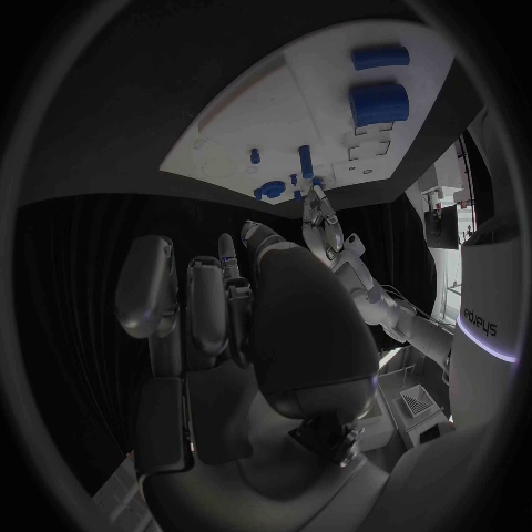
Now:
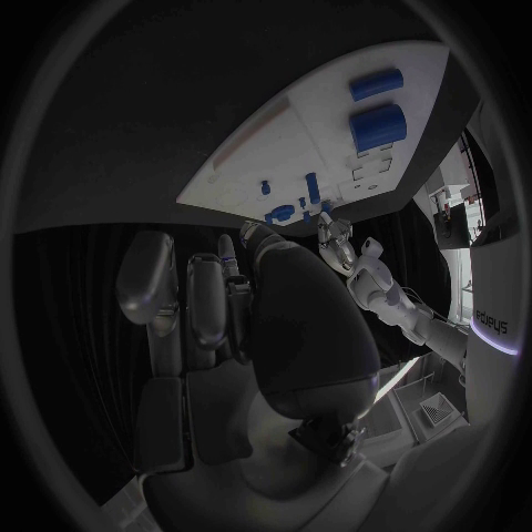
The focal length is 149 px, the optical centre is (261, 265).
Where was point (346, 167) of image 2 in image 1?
[342, 146]
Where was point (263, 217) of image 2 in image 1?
[252, 193]
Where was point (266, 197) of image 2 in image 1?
[256, 169]
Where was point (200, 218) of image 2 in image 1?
[185, 190]
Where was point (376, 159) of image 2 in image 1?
[374, 139]
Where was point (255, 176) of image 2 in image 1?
[244, 143]
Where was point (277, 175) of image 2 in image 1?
[268, 143]
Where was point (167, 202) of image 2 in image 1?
[151, 170]
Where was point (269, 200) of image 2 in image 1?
[259, 173]
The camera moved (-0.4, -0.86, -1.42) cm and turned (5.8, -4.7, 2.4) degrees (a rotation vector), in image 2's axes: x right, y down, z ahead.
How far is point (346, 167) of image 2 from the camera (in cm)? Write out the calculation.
In image 1: (342, 146)
Lens distortion: too large to triangulate
Estimated depth ≈ 21.6 cm
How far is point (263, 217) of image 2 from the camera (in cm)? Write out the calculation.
In image 1: (252, 193)
Lens distortion: too large to triangulate
Estimated depth ≈ 40.9 cm
